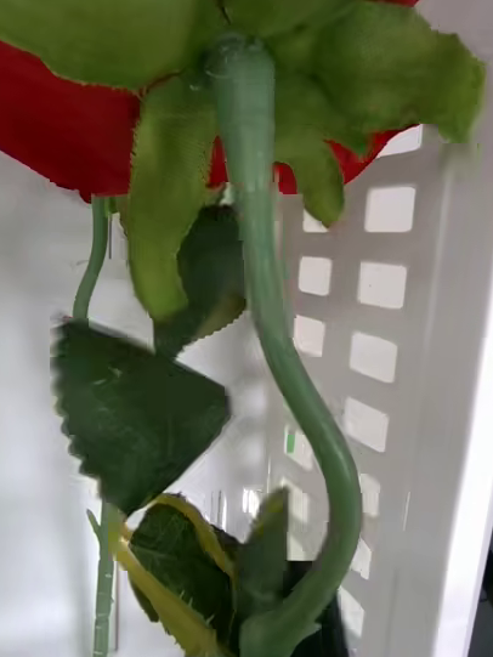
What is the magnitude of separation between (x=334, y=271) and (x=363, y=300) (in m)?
0.020

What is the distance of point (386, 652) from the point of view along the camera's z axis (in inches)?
6.59

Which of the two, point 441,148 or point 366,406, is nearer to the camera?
point 441,148

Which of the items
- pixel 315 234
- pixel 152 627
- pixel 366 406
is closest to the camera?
pixel 366 406

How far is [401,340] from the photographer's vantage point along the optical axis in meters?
0.157

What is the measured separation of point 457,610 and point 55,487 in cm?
15.7

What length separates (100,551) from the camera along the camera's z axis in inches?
8.17

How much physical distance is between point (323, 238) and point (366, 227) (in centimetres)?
2.4

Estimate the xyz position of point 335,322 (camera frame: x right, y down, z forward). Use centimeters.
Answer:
(3.5, -0.2, 18.6)

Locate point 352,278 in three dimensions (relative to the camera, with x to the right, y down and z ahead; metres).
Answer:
(0.039, -0.018, 0.176)

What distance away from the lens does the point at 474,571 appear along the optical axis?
150 millimetres

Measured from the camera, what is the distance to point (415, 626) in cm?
15.6

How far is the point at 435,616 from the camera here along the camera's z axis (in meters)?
0.149

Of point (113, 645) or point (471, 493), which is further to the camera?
point (113, 645)

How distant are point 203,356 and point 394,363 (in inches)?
3.42

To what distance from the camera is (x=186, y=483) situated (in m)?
0.221

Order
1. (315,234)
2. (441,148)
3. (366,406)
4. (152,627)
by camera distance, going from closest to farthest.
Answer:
(441,148)
(366,406)
(315,234)
(152,627)

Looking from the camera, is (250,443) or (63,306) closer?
(63,306)

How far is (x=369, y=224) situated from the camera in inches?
6.60

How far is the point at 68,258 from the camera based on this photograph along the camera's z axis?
184mm

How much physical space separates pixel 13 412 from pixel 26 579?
0.244 feet

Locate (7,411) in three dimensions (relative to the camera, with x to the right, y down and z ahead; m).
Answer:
(-0.092, 0.032, 0.185)

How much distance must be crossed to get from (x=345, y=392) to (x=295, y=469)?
0.166 feet
